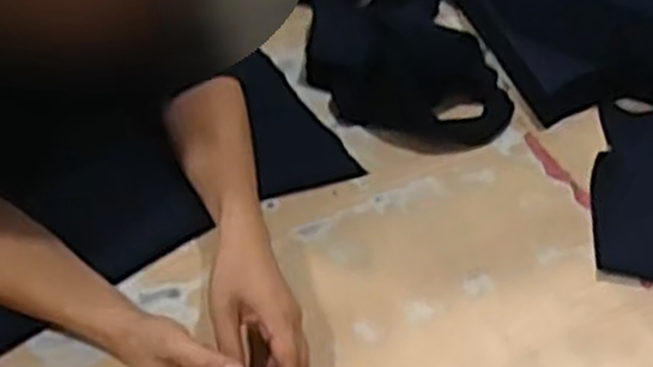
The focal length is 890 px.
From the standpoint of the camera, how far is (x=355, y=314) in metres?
0.800

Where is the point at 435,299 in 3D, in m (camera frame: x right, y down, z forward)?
(0.101, 0.107, 0.811)

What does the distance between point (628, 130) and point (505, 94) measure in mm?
139

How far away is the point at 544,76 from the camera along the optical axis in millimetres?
958

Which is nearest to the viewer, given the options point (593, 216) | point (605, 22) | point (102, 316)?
point (102, 316)

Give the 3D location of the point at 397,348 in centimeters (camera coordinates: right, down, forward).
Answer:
(6.3, 14.5, 77.7)

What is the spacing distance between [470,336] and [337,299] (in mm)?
125

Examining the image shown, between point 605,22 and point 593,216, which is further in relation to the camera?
point 605,22

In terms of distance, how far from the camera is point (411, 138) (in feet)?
3.085

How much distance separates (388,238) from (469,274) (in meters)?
0.086

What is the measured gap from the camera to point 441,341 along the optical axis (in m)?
0.782

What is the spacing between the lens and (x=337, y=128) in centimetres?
95.4

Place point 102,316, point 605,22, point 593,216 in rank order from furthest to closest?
1. point 605,22
2. point 593,216
3. point 102,316

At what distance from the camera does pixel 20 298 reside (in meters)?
0.758

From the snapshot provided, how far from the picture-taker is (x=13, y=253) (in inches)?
30.83

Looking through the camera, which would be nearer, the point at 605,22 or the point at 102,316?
the point at 102,316

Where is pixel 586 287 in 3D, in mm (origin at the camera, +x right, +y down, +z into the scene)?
(243, 97, 807)

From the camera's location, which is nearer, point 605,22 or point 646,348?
point 646,348

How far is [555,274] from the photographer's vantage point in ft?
2.700

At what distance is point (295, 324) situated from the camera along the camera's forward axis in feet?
2.417

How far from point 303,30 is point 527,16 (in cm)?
25.5

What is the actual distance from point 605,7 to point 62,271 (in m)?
0.660

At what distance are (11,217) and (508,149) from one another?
0.484 meters
